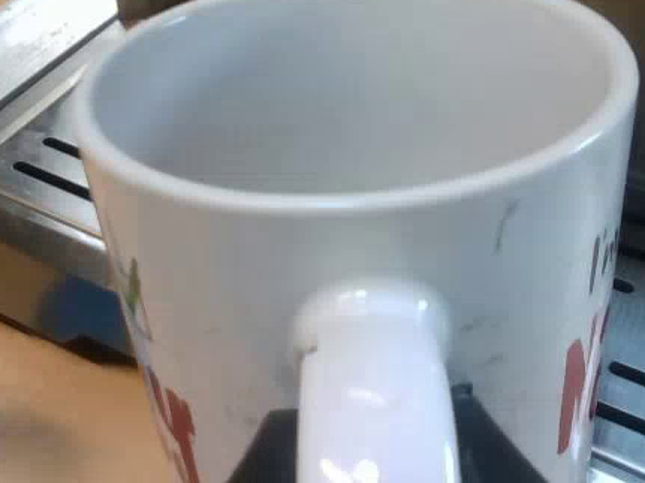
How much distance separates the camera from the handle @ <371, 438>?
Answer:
3.6 inches
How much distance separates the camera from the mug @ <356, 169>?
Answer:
7.0 inches
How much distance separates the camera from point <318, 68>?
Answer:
6.7 inches
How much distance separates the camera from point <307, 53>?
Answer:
6.6 inches
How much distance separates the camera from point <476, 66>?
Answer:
6.4 inches
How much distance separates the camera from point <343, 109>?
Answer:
6.8 inches
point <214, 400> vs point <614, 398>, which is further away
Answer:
point <614, 398>
